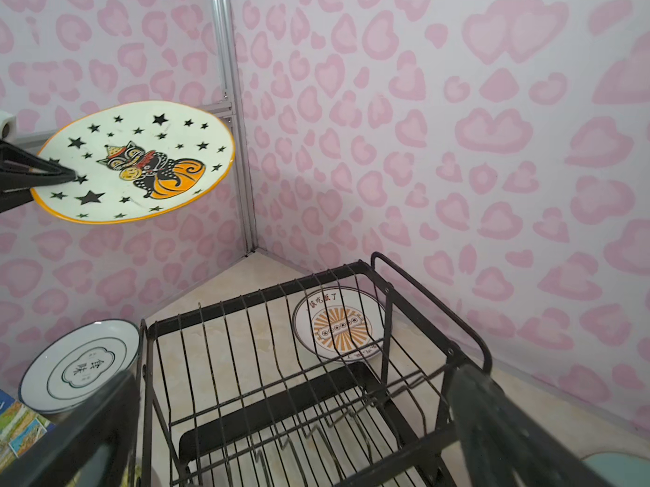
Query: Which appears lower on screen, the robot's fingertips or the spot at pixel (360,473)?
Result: the spot at pixel (360,473)
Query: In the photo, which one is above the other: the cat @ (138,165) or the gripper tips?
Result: the cat @ (138,165)
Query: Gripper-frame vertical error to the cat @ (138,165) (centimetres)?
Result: down 3.8 centimetres
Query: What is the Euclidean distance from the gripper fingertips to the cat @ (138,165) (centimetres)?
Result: around 34.7 centimetres
